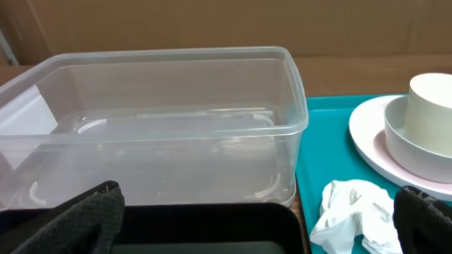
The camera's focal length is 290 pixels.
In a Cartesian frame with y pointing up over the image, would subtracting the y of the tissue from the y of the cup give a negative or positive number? positive
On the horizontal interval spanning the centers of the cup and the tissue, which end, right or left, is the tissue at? left
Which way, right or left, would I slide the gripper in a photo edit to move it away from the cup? left
